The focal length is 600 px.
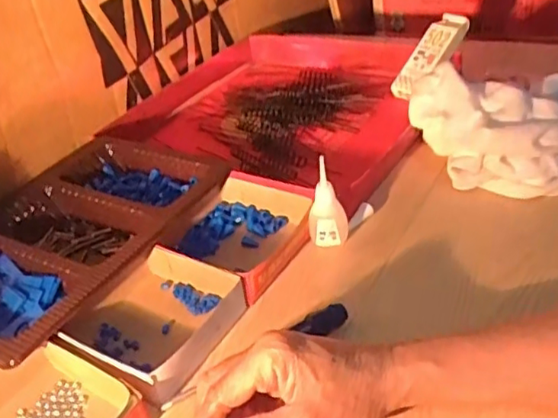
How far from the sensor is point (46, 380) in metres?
0.464

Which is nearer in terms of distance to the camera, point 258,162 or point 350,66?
point 258,162

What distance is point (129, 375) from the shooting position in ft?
1.398

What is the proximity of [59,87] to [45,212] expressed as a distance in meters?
0.135

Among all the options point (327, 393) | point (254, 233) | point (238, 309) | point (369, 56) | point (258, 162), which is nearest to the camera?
point (327, 393)

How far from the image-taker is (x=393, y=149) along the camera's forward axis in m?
0.691

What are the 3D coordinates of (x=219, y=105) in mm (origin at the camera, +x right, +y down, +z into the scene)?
(-78, -136, 788)

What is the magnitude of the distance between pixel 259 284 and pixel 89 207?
0.677 ft

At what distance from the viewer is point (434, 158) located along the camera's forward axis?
62.9 centimetres

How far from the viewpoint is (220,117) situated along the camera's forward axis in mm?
762

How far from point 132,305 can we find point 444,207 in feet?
1.039

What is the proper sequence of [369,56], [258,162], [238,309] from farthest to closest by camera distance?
[369,56] > [258,162] > [238,309]

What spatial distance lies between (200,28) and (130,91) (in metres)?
0.147

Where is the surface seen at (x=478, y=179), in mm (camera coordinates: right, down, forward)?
(200, -30, 601)

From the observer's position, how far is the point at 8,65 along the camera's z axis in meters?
0.572

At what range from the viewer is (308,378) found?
1.216ft

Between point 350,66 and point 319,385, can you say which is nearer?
point 319,385

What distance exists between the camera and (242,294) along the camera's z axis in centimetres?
49.0

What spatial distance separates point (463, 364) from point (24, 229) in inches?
17.22

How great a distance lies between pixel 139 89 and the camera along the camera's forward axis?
0.751 metres

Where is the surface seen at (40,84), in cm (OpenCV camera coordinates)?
(-24.5, -12.8, 61.5)

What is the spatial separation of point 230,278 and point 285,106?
0.986 ft
